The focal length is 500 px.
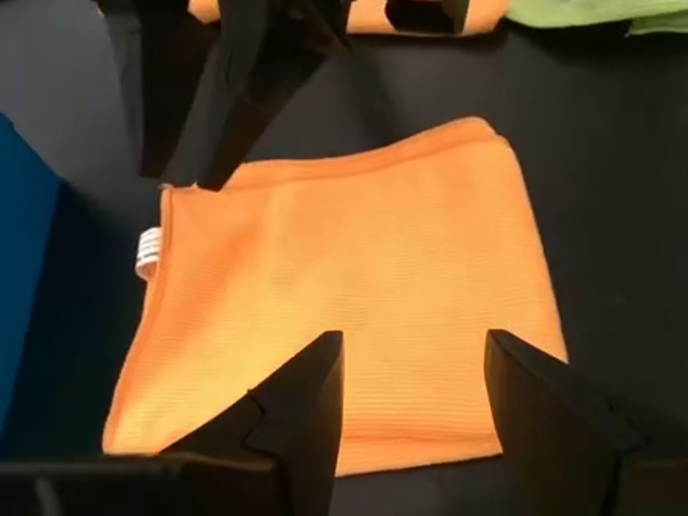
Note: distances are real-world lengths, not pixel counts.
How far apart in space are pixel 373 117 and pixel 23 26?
15.51 inches

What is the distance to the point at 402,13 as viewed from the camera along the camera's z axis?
0.635 ft

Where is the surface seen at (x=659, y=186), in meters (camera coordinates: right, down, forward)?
(0.148, -0.034, 0.223)

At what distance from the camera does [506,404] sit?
8.9 centimetres

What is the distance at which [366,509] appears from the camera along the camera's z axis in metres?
0.196

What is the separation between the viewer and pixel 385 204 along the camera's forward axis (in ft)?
0.812

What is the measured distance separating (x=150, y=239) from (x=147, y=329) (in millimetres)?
45

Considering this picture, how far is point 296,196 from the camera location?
0.868 feet

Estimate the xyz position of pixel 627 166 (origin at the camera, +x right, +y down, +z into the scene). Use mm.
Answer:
(138, -45, 233)

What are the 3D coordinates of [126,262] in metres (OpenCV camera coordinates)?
(-0.129, 0.003, 0.302)

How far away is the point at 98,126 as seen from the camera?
1.236 ft

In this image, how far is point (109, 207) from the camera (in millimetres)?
331

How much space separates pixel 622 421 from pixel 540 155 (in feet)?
0.698

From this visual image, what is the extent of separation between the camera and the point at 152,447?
0.217 meters

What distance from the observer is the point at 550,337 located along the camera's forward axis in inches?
7.75

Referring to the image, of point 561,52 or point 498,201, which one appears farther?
point 561,52

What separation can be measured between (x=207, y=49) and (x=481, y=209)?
142mm

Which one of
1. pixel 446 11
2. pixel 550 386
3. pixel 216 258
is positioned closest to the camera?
pixel 550 386

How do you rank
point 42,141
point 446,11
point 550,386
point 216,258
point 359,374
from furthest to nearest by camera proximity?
point 42,141 > point 216,258 > point 359,374 > point 446,11 > point 550,386

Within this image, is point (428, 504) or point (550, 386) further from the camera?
point (428, 504)

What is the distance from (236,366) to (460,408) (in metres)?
0.101

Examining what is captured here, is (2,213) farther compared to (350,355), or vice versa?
(2,213)

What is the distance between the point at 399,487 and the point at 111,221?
0.242 metres
